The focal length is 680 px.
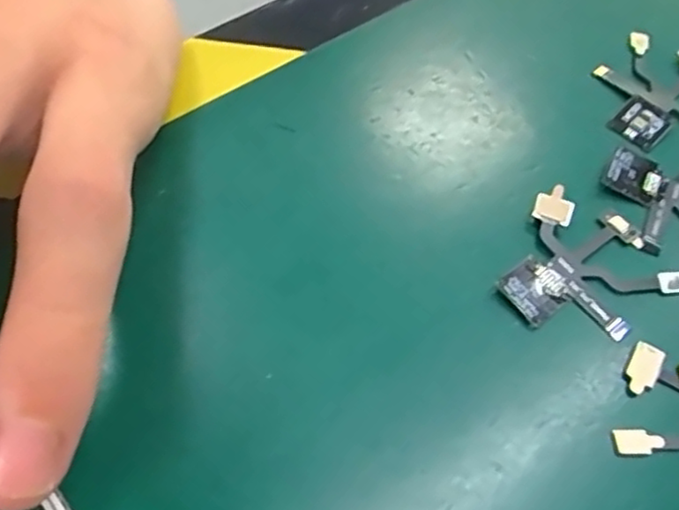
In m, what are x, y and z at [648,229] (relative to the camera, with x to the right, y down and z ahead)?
(0.067, -0.005, 0.149)

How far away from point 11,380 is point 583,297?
4.16 inches

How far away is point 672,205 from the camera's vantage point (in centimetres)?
15.1

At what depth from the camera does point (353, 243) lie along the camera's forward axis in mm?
439

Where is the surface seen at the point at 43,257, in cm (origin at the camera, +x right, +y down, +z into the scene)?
(-4.1, 0.0, 9.4)

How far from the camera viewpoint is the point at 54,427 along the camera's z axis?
3.51 inches

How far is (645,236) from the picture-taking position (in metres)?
0.148

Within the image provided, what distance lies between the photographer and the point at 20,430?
8.8cm

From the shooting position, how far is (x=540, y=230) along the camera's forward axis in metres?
0.144

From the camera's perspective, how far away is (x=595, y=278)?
0.460 feet

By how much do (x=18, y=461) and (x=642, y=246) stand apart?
0.411 ft

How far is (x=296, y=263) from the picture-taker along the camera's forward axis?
18.82 inches

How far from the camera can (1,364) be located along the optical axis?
3.61 inches

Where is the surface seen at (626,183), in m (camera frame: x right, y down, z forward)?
(0.064, -0.016, 0.153)
